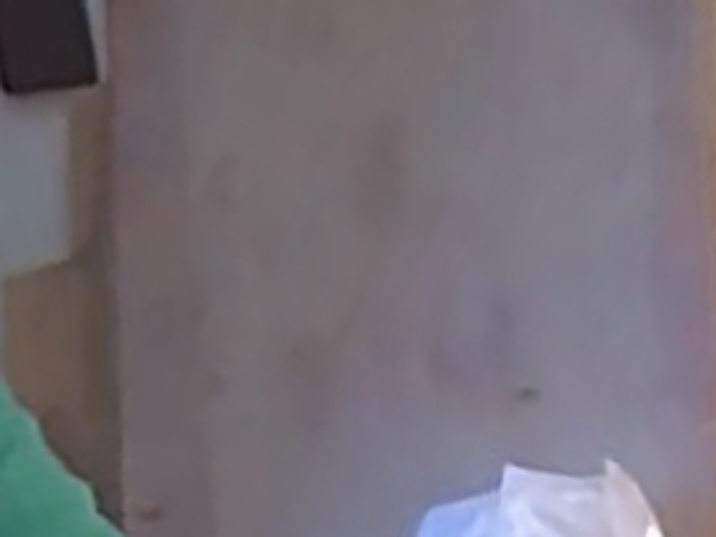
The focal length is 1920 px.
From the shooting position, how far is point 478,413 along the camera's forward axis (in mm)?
1134

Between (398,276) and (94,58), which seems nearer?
(398,276)

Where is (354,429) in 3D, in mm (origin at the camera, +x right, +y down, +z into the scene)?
(-2, 100, 1199)

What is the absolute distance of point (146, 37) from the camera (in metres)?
1.322

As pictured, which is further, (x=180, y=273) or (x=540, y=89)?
(x=180, y=273)

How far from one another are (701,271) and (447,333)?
0.160m

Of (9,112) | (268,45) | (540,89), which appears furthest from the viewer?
(9,112)

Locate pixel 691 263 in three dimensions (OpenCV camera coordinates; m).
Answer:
(0.190, -0.003, 1.083)

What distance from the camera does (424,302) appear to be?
115.3 centimetres

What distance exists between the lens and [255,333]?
124.7 centimetres

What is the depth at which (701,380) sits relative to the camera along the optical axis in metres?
1.070

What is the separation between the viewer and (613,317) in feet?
3.568

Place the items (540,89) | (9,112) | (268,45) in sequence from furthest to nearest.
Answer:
(9,112), (268,45), (540,89)

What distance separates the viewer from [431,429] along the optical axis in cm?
115.8

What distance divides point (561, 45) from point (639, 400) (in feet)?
0.700

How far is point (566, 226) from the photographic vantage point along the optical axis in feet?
3.621

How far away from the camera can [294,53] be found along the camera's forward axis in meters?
1.240

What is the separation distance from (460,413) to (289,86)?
24.7 cm

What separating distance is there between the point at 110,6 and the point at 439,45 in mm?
286

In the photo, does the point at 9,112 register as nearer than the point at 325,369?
No

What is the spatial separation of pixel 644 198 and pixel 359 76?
0.210 m

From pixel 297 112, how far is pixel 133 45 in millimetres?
163

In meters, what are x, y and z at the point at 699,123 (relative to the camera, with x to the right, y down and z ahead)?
(0.196, -0.084, 1.089)
